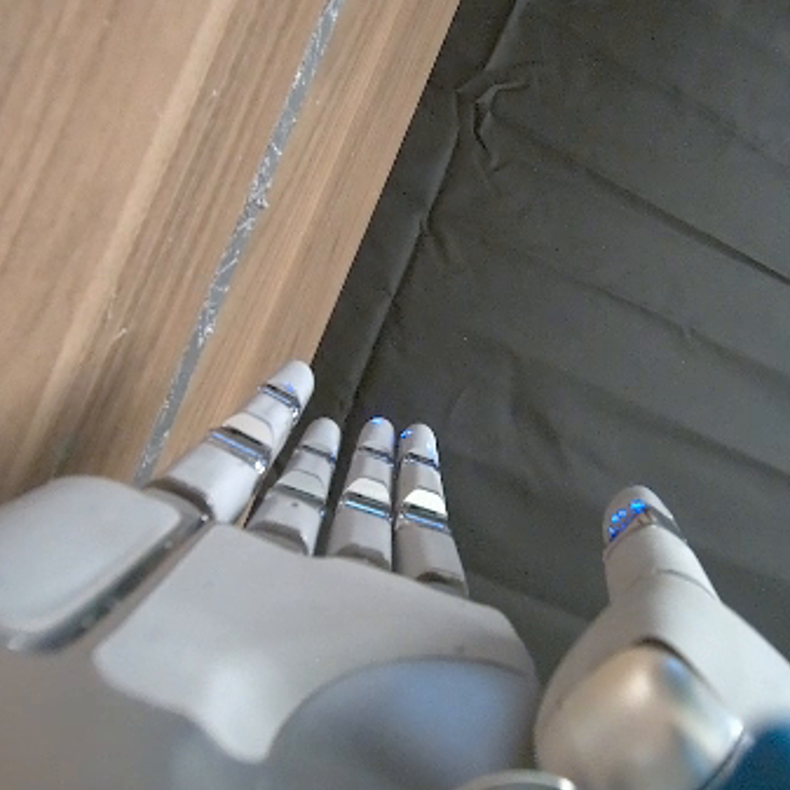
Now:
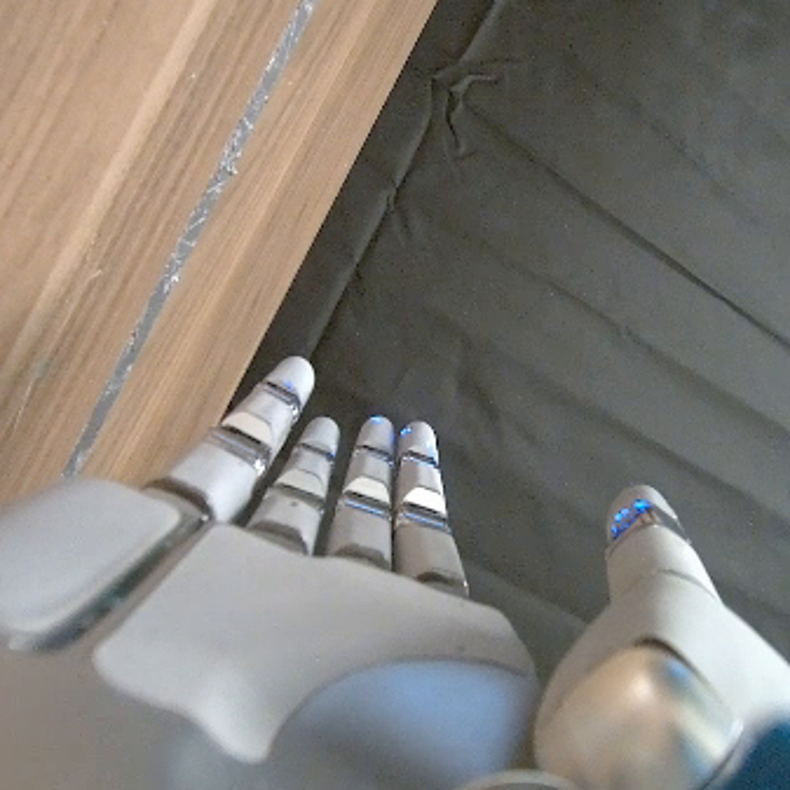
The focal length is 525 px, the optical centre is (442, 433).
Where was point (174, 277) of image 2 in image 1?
[208, 329]
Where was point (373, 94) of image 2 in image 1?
[399, 115]
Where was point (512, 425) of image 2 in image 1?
[574, 448]
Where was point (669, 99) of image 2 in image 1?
[712, 79]
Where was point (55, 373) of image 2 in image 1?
[82, 453]
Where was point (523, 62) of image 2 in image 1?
[551, 62]
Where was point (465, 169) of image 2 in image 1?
[499, 182]
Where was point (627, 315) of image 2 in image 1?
[689, 315]
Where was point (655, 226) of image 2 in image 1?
[711, 215]
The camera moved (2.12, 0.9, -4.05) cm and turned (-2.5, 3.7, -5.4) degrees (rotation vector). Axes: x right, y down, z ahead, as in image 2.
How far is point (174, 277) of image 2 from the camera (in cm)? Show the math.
In image 1: (208, 329)
Lens distortion: small, but non-square pixels can throw off triangulation
Estimated depth ≈ 28.7 cm
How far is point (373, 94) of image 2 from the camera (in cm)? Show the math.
In image 1: (399, 115)
Lens distortion: small, but non-square pixels can throw off triangulation
Estimated depth ≈ 47.5 cm
